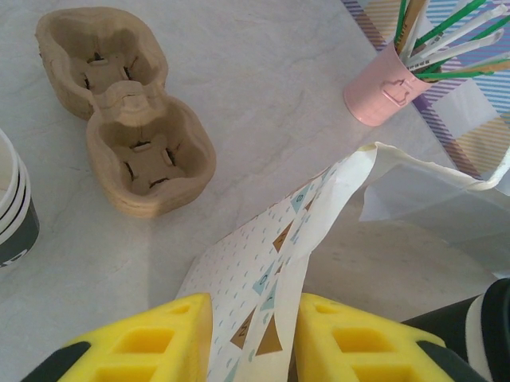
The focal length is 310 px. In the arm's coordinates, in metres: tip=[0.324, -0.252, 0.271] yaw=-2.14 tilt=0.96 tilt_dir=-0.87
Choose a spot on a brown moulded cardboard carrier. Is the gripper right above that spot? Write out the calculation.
Brown moulded cardboard carrier: pixel (153, 157)
Going straight down, the gripper lands at: (253, 310)
Error right in the image: about -0.024 m
Error up in the image: about 0.166 m
Image right, in the arm's axes = (cos(yaw), sin(yaw)) = (cos(-2.14), sin(-2.14)) = (-0.539, -0.842)
Image up, in the arm's axes = (-sin(yaw), cos(yaw)) = (0.842, -0.539)
Move = error right * image right + error up * image up = -0.024 * (-0.539, -0.842) + 0.166 * (0.842, -0.539) = (0.153, -0.069) m
New position = tip + move = (0.324, -0.252) + (0.153, -0.069) = (0.477, -0.321) m
Distance to move = sqrt(0.153^2 + (-0.069)^2) = 0.168 m
Lined up (within 0.02 m)? 0.168 >= 0.02, so no
